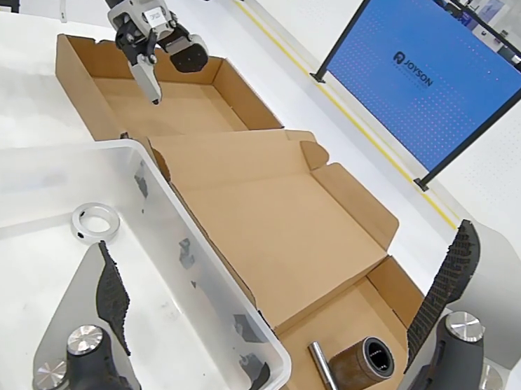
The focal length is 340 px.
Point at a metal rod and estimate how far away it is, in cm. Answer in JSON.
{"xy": [315, 351], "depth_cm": 43.2}
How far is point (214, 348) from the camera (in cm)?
36.3
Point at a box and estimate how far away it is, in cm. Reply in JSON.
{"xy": [206, 101], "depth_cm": 68.0}
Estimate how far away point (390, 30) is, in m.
2.657
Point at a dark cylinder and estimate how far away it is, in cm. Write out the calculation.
Position in the image: (368, 363)
Opposite edges: (334, 379), (390, 351)
Span in pixels = √((390 − 334)² + (379 − 351)²) = 63 px
Physical span ≈ 7.6 cm
Distance = focal length × physical span / span in pixels = 340 × 7.6 / 63 = 41.0 cm
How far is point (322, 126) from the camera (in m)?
2.507
